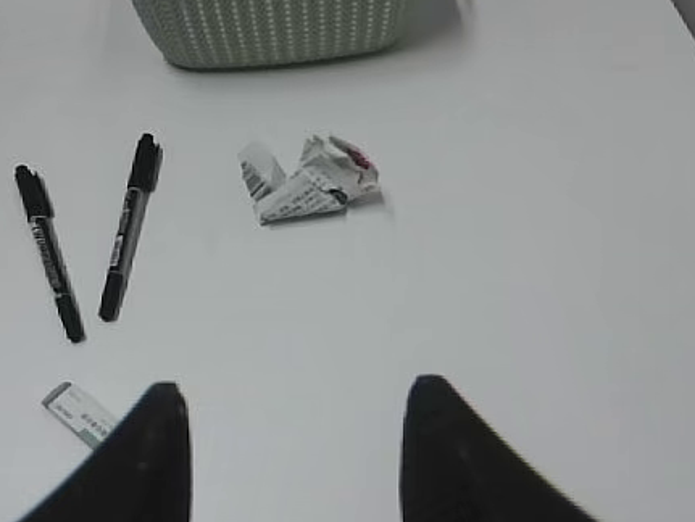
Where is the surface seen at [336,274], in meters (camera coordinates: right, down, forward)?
(-0.006, 0.007, 0.419)

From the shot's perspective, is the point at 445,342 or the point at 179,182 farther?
the point at 179,182

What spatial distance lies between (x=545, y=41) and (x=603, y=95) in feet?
0.208

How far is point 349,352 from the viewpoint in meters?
0.388

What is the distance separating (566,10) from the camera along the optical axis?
1.822ft

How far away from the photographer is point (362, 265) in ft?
1.384

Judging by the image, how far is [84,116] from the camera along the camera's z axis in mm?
510

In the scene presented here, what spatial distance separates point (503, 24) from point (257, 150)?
19.8cm

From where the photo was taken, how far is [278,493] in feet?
1.128

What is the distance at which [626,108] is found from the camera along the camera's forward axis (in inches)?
19.26

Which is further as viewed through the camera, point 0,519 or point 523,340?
point 523,340

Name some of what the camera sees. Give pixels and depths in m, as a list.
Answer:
- eraser (86, 416): 0.359 m
- pens (49, 253): 0.425 m
- waste paper (307, 179): 0.438 m

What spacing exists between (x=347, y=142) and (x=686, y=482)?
0.854ft

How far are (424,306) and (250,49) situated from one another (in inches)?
8.68

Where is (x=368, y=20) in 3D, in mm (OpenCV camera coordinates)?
(13, -153, 507)

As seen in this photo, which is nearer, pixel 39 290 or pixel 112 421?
pixel 112 421

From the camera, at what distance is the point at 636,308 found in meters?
0.398

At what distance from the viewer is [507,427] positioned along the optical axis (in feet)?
1.180
